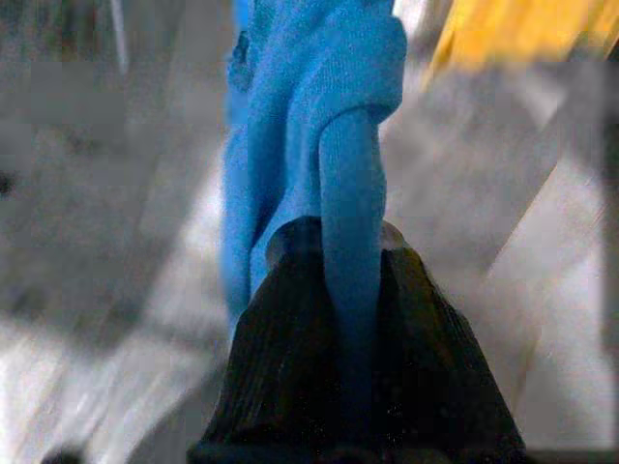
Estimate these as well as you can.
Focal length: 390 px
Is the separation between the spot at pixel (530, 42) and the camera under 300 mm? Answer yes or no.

No.

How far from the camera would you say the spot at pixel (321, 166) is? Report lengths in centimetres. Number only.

7.2

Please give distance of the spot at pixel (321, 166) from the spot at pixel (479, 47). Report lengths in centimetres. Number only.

65.6

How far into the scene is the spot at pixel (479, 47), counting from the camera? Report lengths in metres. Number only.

0.607

